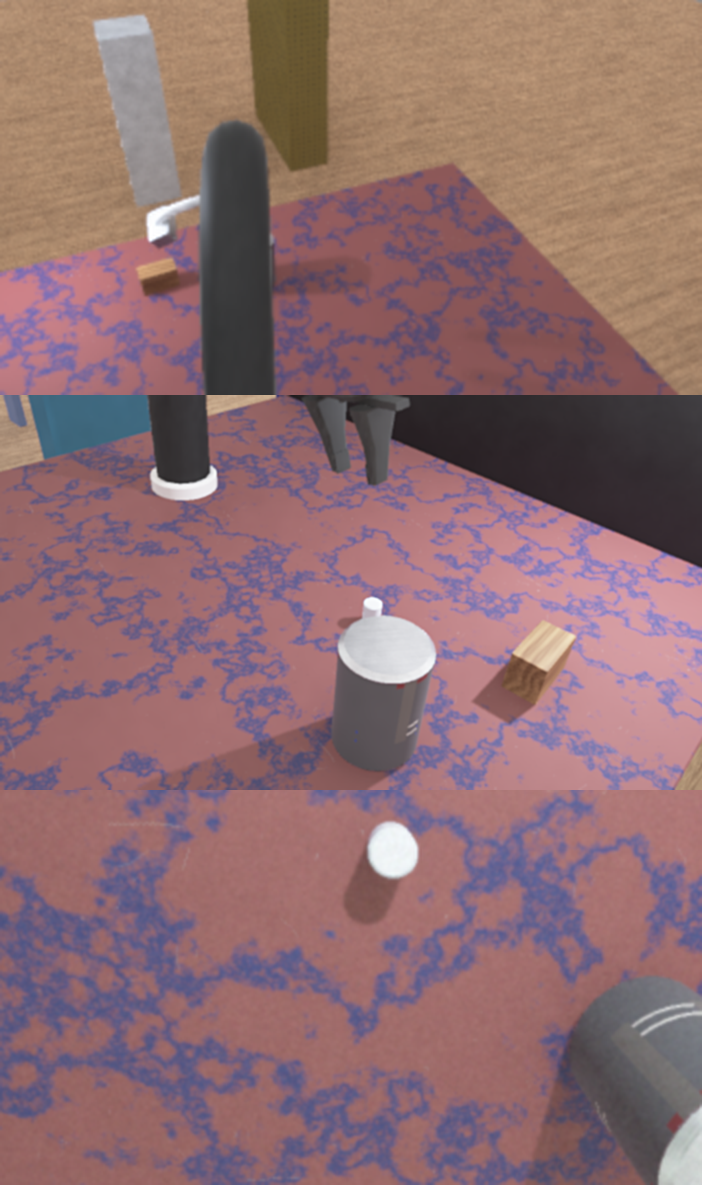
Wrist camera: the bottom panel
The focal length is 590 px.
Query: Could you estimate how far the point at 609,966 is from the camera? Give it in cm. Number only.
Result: 27.3
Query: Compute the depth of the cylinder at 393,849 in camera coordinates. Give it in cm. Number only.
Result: 23.4
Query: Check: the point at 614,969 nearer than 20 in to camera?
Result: yes
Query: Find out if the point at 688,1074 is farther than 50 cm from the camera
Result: no
